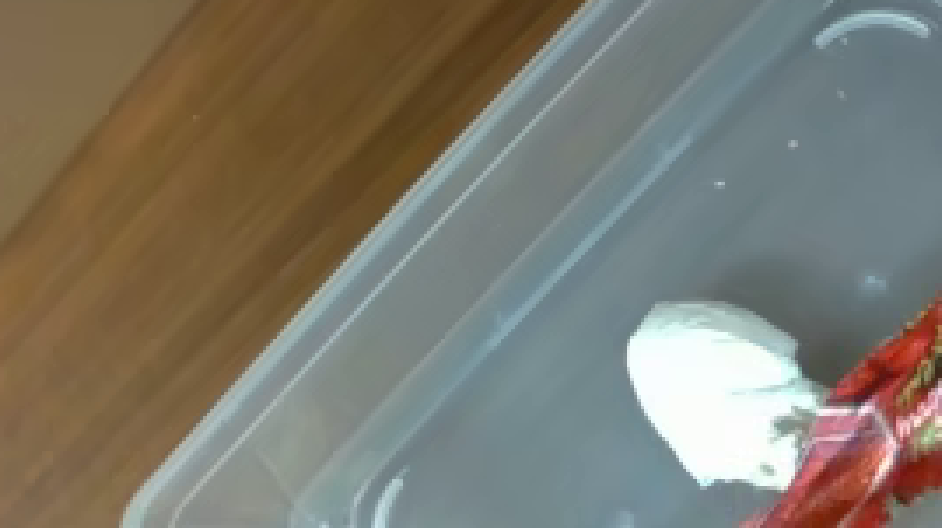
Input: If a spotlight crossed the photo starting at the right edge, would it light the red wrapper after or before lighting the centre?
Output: before
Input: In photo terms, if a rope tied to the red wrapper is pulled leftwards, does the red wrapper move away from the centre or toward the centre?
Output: toward the centre
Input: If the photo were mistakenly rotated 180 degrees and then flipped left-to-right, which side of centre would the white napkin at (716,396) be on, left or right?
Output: right
